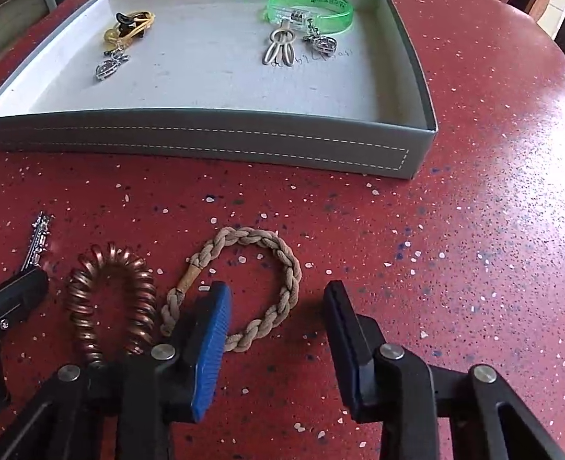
* **further back: the surface at [350, 48] or the surface at [6, 194]:** surface at [350, 48]
* **the surface at [6, 194] to the surface at [350, 48] straight line (m):** 0.266
* **measured depth of the surface at [55, 56] (m):** 0.202
* **the surface at [236, 228] z distance from camera (m):** 0.145
* **depth reading for the surface at [93, 32] (m):** 0.241
* **real distance the surface at [93, 32] to the surface at [55, 56] (m):** 0.062
* **depth separation the surface at [270, 425] to the surface at [222, 7] (m):** 0.137
* **dist the surface at [270, 425] to the surface at [222, 7] (m):** 0.317
